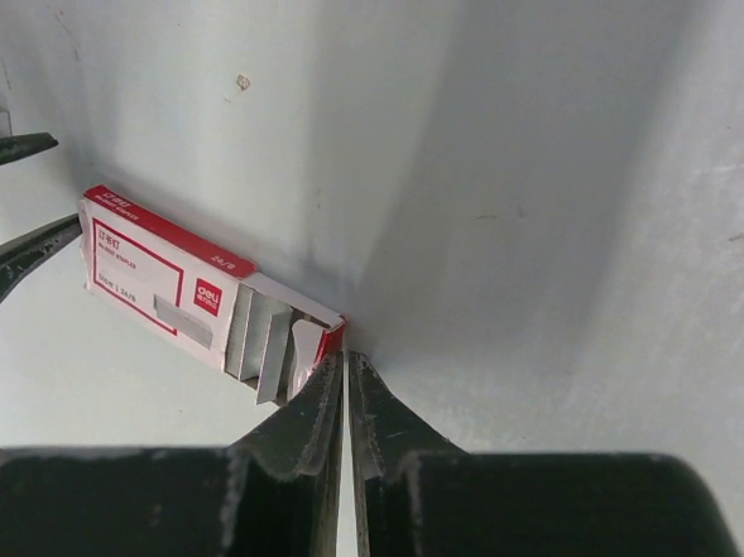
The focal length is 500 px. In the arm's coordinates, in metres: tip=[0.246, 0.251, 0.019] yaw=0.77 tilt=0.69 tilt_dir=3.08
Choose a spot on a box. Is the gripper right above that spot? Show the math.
Box: pixel (196, 293)
Going straight down, the gripper lands at: (346, 362)
Error right in the picture ~ -0.046 m
Error up in the picture ~ 0.018 m
Picture right, in the arm's axes = (cos(yaw), sin(yaw)) = (cos(0.77), sin(0.77)) = (0.718, 0.696)
Picture up, in the arm's axes = (-sin(yaw), cos(yaw)) = (-0.696, 0.718)
Move = error right * picture right + error up * picture up = -0.046 * (0.718, 0.696) + 0.018 * (-0.696, 0.718) = (-0.046, -0.019) m
Target = tip + move = (0.246, 0.251) + (-0.046, -0.019) = (0.200, 0.232) m
Distance to move = sqrt((-0.046)**2 + (-0.019)**2) = 0.050 m
Lined up (within 0.02 m)? 0.050 >= 0.02, so no
